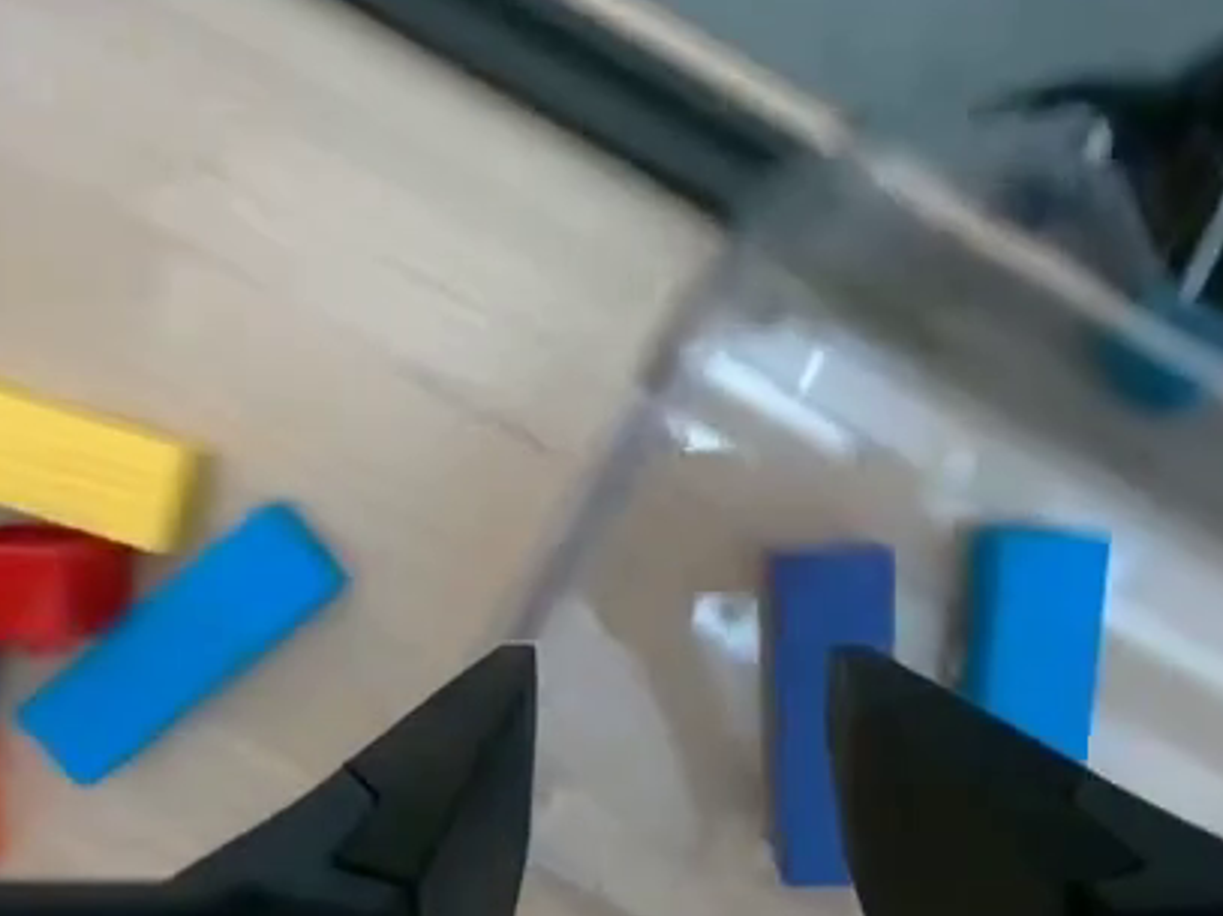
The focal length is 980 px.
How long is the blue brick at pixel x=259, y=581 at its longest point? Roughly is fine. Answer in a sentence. It measures roughly 8 cm.
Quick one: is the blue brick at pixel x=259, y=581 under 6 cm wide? Yes.
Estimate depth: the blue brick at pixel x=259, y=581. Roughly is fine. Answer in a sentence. The blue brick at pixel x=259, y=581 sits about 21 cm away.
